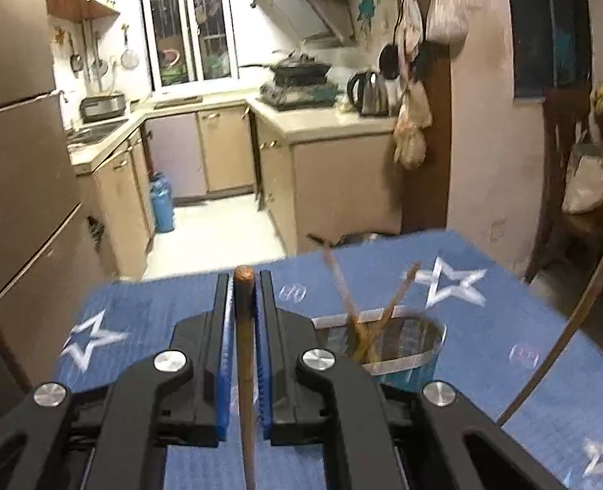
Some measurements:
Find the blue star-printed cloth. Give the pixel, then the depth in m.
(527,306), 0.56 m
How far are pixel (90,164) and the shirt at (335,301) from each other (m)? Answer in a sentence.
No shirt in view, so I can't say.
